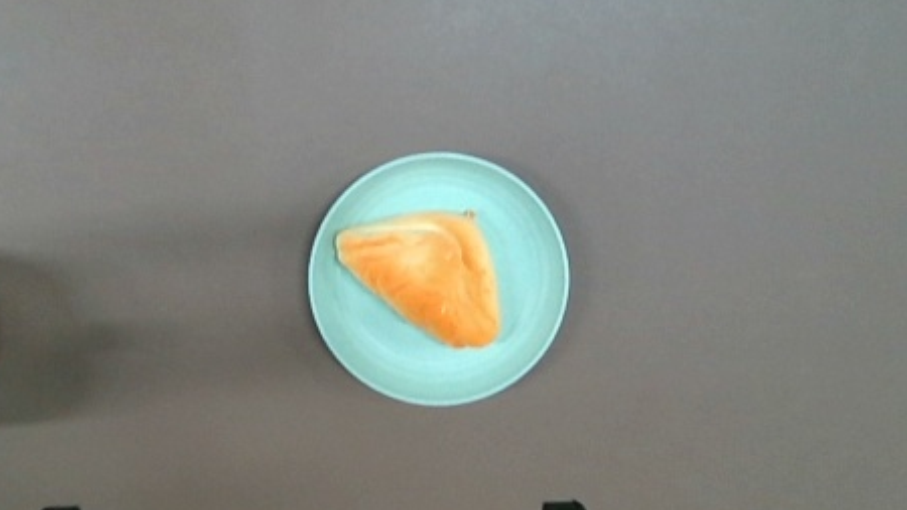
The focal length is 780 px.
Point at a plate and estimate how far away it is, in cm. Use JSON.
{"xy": [408, 365], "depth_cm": 62.2}
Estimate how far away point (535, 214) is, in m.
0.596
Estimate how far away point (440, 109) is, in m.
0.597
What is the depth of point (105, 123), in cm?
61.2
